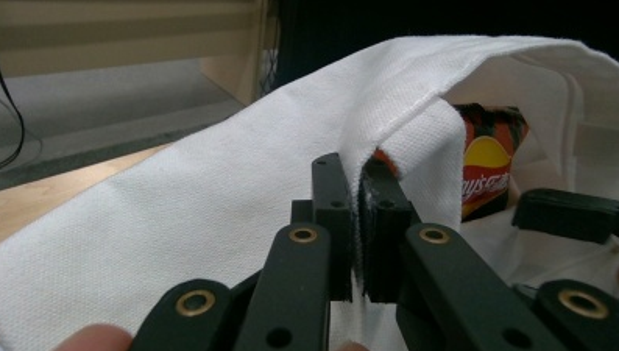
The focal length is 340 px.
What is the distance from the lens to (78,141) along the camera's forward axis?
4.777ft

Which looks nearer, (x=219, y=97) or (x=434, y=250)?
(x=434, y=250)

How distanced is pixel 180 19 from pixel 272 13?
434 mm

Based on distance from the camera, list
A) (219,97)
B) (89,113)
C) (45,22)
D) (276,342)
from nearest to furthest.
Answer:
(276,342) < (45,22) < (89,113) < (219,97)

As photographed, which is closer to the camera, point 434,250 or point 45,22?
point 434,250

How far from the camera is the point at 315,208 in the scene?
0.268 ft

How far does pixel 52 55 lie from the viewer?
3.846ft

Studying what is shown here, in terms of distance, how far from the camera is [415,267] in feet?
0.22

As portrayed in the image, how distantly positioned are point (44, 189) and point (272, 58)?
1532 mm

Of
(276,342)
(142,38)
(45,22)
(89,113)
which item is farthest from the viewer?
(89,113)

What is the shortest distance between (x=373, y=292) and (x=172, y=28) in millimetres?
1603

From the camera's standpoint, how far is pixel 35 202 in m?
0.34

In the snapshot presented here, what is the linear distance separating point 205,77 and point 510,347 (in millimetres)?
2304

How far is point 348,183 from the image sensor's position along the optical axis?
9.7 centimetres

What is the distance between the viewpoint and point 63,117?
156.9 cm

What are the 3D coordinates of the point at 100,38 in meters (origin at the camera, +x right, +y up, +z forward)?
(-0.778, 0.511, 1.254)

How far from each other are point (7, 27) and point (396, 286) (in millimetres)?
1454

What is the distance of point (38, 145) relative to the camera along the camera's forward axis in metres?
1.39

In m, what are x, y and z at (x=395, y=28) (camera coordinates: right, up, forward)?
(0.300, 0.512, 1.174)

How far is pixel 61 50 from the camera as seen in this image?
1185mm

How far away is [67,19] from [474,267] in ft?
4.90

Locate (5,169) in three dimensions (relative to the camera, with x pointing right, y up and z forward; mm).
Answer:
(-1134, 23, 1257)

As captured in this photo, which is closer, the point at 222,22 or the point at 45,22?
the point at 45,22
